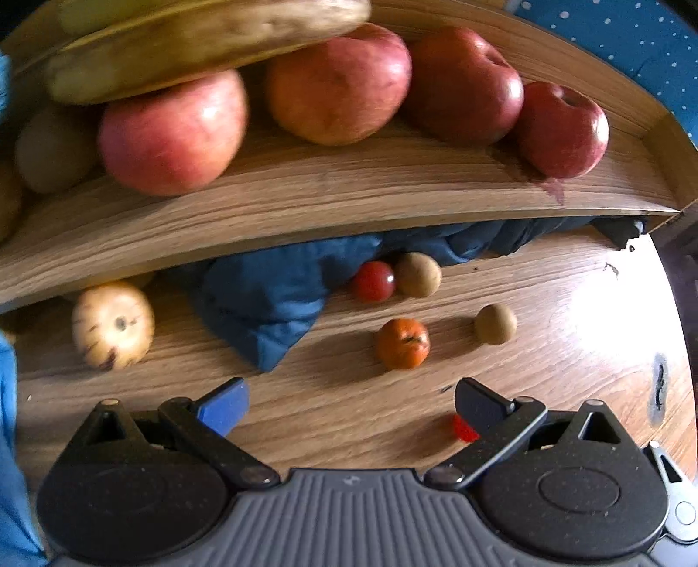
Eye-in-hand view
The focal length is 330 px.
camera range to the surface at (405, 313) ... 7.8 inches
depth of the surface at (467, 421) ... 4.6 inches
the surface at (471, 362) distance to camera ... 7.7 inches
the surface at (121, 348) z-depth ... 5.3 inches
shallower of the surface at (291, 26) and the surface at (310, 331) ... The surface at (291, 26)
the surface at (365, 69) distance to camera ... 4.0 inches
